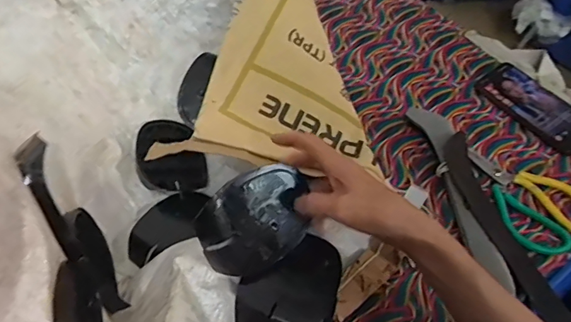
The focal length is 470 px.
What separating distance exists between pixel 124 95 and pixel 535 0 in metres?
1.782

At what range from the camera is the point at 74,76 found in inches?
23.60

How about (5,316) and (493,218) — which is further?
(493,218)

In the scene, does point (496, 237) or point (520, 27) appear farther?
point (520, 27)

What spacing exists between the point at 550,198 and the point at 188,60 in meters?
0.532

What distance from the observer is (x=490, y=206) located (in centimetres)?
63.0

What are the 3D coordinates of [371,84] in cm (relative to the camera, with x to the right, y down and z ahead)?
(13.6, -12.0, 75.2)

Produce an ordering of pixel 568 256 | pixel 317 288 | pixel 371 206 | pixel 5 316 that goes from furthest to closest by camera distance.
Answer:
pixel 568 256
pixel 317 288
pixel 371 206
pixel 5 316

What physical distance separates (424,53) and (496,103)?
5.65 inches

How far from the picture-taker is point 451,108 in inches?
28.66

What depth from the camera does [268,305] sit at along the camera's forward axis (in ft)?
1.493

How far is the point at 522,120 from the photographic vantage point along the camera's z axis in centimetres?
72.5

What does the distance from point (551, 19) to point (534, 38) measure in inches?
4.28

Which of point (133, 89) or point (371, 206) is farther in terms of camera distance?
point (133, 89)

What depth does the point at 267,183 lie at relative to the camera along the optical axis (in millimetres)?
453

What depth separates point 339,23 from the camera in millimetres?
841

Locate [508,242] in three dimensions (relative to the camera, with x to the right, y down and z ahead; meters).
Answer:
(0.279, 0.103, 0.602)

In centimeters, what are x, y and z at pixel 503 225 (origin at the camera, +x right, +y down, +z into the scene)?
(27.9, 8.3, 61.6)

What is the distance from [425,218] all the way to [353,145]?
24.1 centimetres

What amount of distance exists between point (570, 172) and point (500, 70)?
19.6 centimetres

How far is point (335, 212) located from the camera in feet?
1.378

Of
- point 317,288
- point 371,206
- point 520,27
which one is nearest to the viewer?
point 371,206

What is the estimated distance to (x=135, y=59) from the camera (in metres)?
0.655
